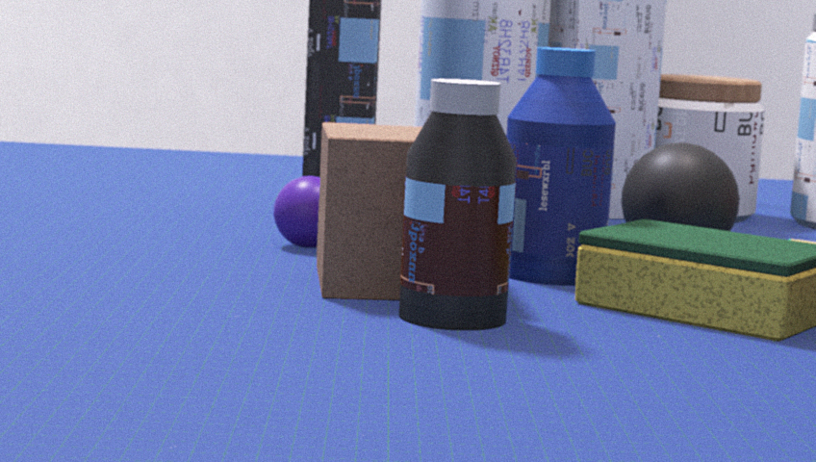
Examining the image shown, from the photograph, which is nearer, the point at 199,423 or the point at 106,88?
the point at 199,423

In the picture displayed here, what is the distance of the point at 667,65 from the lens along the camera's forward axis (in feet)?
14.301

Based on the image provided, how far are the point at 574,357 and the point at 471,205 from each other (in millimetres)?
79

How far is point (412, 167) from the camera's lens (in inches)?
23.90

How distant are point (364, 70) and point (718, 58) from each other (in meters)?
3.486

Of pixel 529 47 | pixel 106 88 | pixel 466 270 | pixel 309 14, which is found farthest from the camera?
pixel 106 88

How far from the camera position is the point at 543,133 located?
2.320ft

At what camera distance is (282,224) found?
2.540 feet

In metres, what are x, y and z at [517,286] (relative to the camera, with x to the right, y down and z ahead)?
(0.055, 0.028, 0.710)

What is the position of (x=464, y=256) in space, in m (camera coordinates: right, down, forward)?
(0.024, 0.011, 0.600)

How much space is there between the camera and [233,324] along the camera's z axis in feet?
1.950

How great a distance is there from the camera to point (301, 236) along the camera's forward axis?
0.772 metres

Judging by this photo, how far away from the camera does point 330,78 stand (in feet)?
2.902

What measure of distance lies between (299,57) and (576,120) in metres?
3.210

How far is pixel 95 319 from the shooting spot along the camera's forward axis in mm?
592

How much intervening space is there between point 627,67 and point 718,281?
0.344 metres

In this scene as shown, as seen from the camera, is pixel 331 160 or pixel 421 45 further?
pixel 421 45
